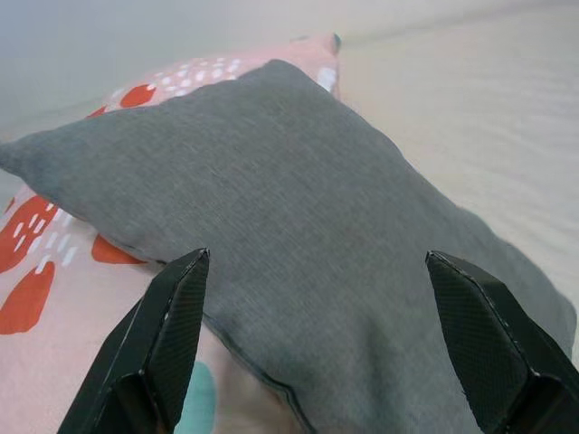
the grey fabric at <298, 236> observed depth	0.22 m
Euclidean distance the surface at <250, 313> to the grey fabric at <298, 236>	0.05 m
the surface at <409, 197> observed depth	0.27 m
